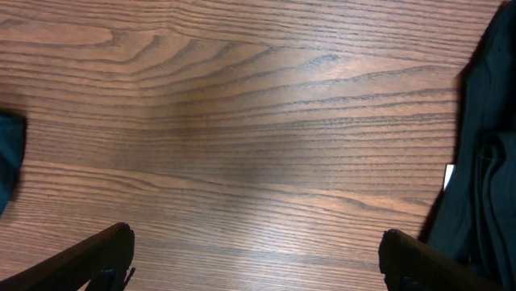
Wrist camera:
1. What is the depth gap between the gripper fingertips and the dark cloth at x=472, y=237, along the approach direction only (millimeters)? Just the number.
114
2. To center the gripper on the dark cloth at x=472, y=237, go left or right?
right
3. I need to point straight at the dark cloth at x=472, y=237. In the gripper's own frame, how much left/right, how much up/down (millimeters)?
204 right, then 115 down
